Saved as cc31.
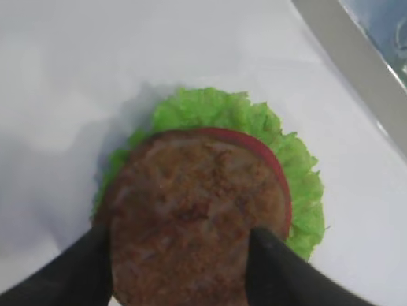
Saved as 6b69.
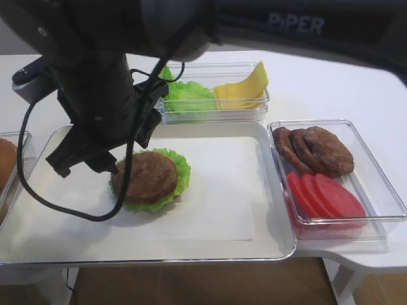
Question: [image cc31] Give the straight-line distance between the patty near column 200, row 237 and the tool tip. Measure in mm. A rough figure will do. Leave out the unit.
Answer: 34

